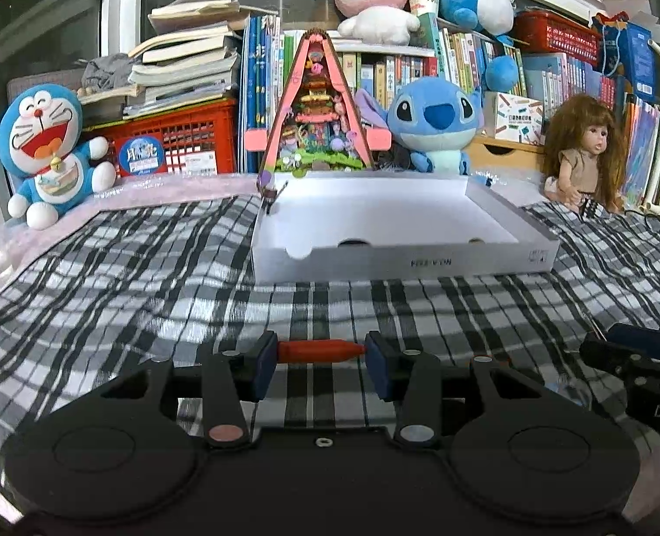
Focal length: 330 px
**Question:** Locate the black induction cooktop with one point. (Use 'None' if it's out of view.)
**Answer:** None

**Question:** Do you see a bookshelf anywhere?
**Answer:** Yes

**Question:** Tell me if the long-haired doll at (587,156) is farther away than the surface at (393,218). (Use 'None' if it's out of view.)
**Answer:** Yes

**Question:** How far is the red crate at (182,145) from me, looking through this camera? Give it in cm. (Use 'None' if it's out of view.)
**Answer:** ~51.2 centimetres

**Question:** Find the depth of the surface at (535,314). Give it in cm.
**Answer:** ~22.9 centimetres

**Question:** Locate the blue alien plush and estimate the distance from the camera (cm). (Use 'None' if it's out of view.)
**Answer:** (435,121), 42.1 centimetres

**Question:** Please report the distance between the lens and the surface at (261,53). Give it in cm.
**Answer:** ~45.2 centimetres

